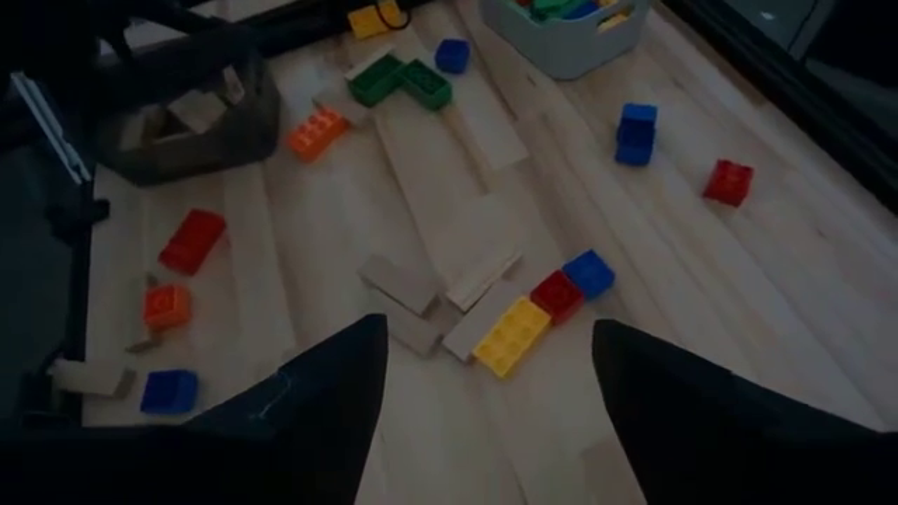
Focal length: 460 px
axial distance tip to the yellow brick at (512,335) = 22 cm
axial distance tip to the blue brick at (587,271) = 25 cm
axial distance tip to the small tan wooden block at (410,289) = 27 cm
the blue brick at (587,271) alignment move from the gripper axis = Right: 10 cm; down: 9 cm
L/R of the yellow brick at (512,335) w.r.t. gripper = Right
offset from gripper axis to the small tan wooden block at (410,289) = Left: 5 cm; down: 11 cm
